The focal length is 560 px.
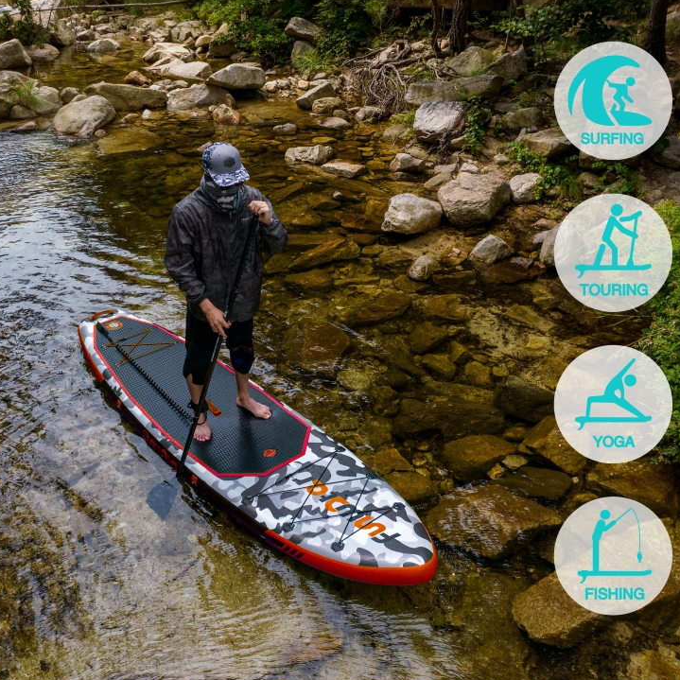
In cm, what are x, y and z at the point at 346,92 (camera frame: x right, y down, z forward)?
(18, -651, 1469)

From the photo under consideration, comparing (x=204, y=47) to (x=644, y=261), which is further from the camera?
(x=204, y=47)

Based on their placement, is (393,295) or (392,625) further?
(393,295)

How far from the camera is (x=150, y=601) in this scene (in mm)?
3894

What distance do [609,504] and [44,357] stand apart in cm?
568

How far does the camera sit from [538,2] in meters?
12.2

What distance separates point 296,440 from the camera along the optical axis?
475cm

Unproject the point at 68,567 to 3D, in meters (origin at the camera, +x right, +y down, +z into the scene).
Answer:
(-1.93, 1.62, 4.09)

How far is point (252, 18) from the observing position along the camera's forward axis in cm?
1789

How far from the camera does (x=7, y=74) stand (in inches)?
565

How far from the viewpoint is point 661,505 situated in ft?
14.0

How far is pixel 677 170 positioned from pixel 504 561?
252 inches

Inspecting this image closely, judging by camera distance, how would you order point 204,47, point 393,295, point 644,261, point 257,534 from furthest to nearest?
point 204,47 → point 393,295 → point 644,261 → point 257,534

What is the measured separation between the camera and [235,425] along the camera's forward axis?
4967 mm

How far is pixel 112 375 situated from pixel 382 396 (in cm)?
265

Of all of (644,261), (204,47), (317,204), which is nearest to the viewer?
(644,261)

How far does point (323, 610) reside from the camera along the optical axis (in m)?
3.85

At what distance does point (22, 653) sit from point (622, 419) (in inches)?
188

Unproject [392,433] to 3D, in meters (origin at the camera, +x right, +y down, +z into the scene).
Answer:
(0.49, 0.86, 5.21)

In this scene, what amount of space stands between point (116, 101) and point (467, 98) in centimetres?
885

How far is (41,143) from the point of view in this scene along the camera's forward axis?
1240 centimetres

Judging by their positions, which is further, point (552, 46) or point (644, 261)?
point (552, 46)

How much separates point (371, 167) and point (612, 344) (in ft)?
20.5
